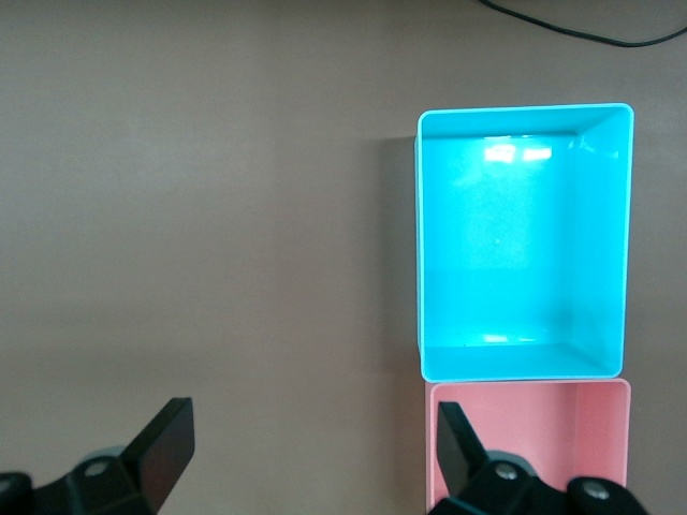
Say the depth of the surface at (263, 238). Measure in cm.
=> 58.6 centimetres
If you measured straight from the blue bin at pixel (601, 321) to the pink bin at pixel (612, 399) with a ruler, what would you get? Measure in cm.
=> 10.1 centimetres
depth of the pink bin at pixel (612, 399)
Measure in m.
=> 0.517 metres
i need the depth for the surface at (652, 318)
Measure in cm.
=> 57.7 centimetres
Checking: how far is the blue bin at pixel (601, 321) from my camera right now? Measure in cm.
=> 51.2 centimetres
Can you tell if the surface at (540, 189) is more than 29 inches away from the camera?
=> no
